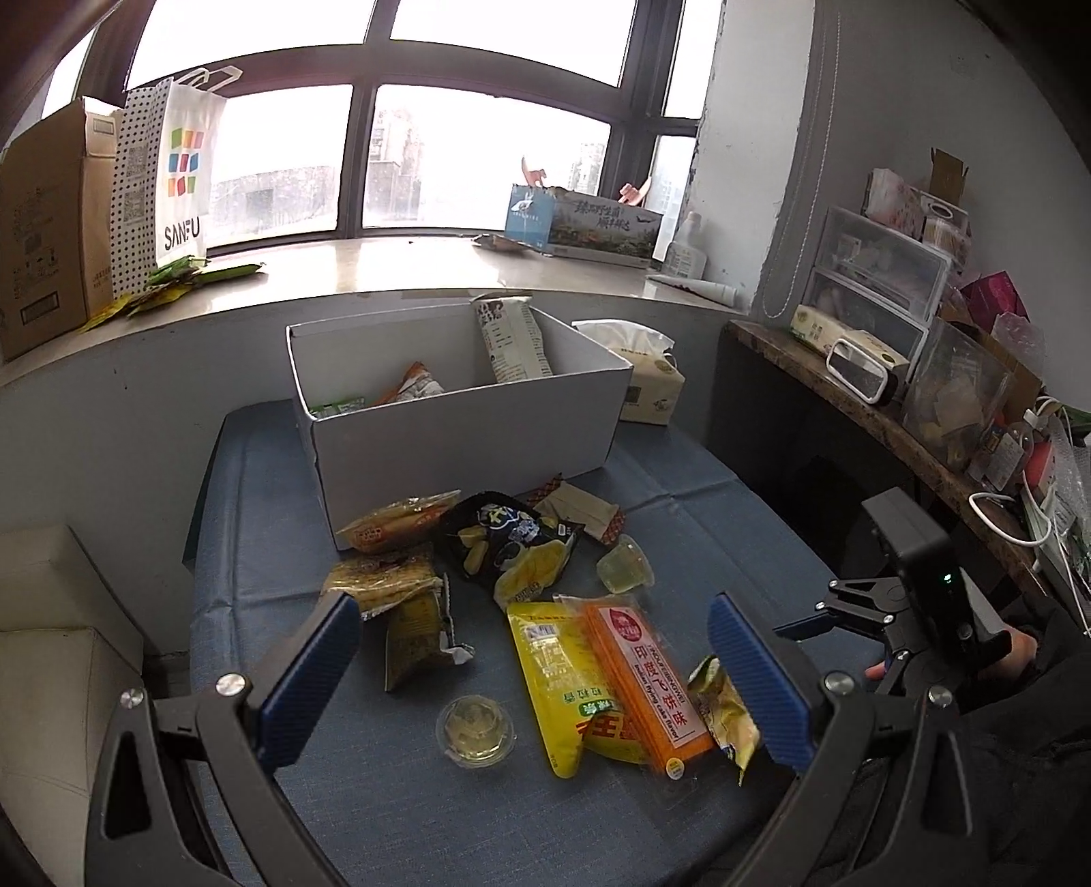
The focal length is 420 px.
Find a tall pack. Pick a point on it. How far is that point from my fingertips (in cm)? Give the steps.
Where the fingertips would meet: pixel (537, 582), depth ≈ 13.1 cm
Tall pack: pixel (512, 337), depth ≈ 44.8 cm
Ahead = object depth - fingertip depth = 44.8 - 13.1 = 31.7 cm
Right of the fingertips ≈ -2.9 cm
Down from the fingertips ≈ -18.5 cm
Distance = √(ahead² + right² + down²) = √(31.7² + (-2.9)² + (-18.5)²) = 36.8 cm
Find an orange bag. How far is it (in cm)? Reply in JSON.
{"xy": [412, 385], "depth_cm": 41.9}
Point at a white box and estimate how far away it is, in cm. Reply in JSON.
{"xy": [471, 437], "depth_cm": 31.7}
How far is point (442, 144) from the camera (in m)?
0.775
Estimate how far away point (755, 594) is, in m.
0.337
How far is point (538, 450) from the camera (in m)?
0.373
